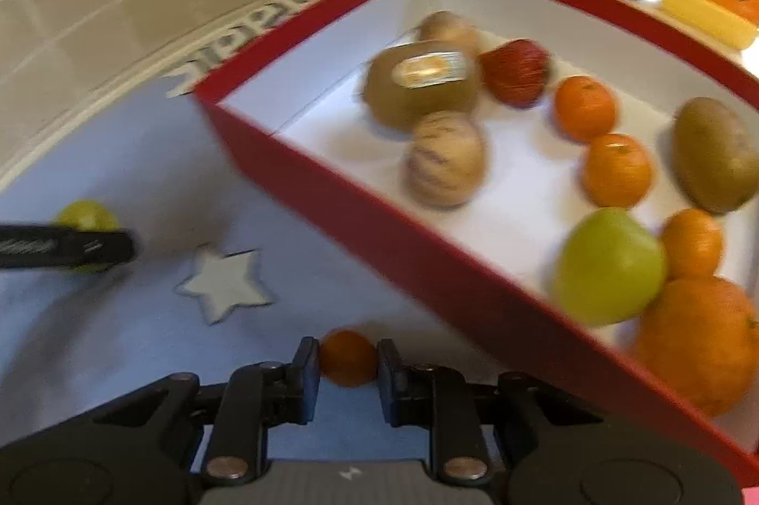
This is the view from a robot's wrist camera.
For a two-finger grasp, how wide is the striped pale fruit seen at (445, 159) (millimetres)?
About 37 mm, judging by the image.
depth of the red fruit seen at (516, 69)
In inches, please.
Looks like 8.1 in.
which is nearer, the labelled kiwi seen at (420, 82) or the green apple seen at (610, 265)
the green apple
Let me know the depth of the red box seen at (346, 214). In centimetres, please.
Roughly 15.6 cm.
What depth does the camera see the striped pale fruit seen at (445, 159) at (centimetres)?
The depth is 17.0 cm.
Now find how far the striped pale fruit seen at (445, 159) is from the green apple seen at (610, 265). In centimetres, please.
roughly 8.2 cm
